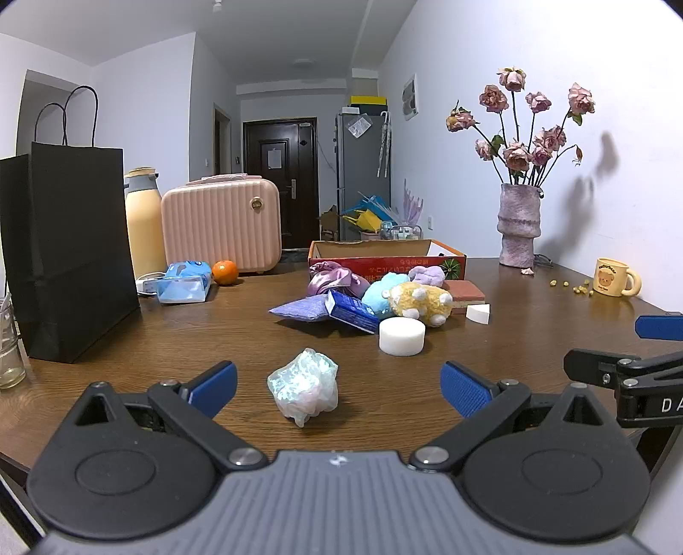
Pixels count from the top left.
> Spin the picture a full turn in its own plane. Which side of the sponge block located at column 465, row 292 is the yellow flask on then, left or right?
left
> If the screen darkens row by row starting at the top, which of the yellow flask or the white wedge goes dark first?
the yellow flask
> If someone behind the camera can't find the sponge block located at column 465, row 292, should I say check to the left or right of the yellow flask?
right
> Would the tissue pack need a longer hook than the white foam disc to pull it in to the camera?
yes
> Answer false or true: the blue plush located at column 385, row 290 is to the left of the tissue pack.
false
